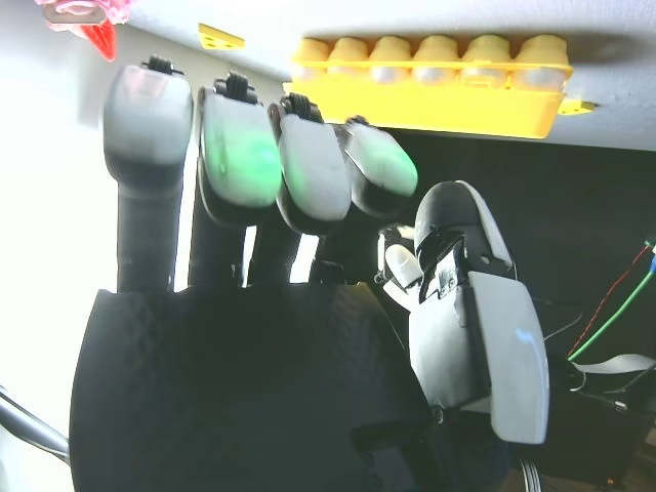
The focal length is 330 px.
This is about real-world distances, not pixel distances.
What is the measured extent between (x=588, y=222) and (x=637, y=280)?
0.555ft

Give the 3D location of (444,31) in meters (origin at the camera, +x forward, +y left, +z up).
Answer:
(0.272, -0.097, 0.193)

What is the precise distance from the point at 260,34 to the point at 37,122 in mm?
251

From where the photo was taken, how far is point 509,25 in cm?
24.4

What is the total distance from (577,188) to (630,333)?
376 millimetres

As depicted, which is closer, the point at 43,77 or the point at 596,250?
the point at 43,77

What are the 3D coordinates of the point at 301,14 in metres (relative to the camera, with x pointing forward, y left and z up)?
(0.284, 0.026, 0.216)

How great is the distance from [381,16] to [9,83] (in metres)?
0.36

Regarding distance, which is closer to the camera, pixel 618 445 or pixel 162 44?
pixel 162 44

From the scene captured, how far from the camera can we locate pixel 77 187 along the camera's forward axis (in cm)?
36.4

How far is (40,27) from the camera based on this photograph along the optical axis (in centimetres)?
29.9

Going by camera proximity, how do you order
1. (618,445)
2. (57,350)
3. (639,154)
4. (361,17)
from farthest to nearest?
1. (618,445)
2. (639,154)
3. (57,350)
4. (361,17)

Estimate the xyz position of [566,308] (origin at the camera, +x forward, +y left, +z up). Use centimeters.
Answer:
(79.3, -58.8, -13.2)

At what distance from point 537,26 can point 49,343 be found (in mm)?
579

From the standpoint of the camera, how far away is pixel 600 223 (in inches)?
28.42

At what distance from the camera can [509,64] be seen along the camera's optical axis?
262 mm

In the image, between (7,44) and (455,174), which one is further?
(455,174)

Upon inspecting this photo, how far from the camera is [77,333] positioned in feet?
1.28

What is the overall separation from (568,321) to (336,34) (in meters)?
0.86

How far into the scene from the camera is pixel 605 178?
27.39 inches

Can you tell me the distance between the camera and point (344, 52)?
313 mm

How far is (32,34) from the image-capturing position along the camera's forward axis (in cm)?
29.7

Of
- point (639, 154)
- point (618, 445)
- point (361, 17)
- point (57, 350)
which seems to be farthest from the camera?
point (618, 445)
